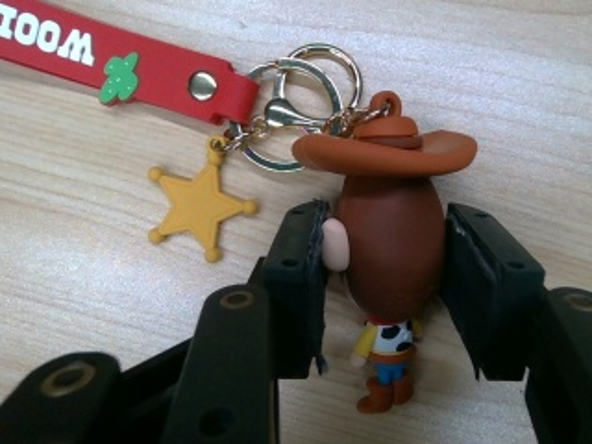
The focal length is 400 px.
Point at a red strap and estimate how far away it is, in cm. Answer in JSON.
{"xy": [24, 32], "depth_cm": 10.4}
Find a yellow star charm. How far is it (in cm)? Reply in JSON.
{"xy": [202, 206], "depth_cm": 11.0}
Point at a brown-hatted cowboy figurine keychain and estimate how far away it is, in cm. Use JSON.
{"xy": [383, 232], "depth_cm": 8.0}
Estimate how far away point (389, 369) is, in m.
0.09
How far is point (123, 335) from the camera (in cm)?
11.2
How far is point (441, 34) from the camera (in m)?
0.11
